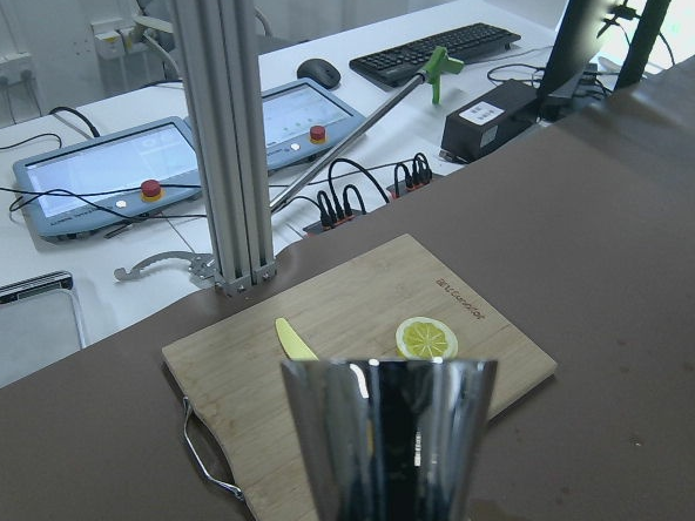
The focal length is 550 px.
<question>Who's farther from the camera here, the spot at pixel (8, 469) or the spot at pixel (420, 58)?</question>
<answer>the spot at pixel (420, 58)</answer>
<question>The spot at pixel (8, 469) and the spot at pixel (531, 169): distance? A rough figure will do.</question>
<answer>0.76 m</answer>
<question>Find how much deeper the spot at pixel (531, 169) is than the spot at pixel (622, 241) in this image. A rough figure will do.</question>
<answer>0.11 m</answer>
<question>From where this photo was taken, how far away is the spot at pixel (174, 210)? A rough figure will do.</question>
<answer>0.88 m</answer>
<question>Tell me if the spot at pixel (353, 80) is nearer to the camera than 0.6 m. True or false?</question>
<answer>false</answer>
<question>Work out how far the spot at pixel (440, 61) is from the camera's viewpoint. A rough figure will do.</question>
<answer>1.10 m</answer>
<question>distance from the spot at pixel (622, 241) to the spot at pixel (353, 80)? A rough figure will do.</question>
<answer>0.73 m</answer>
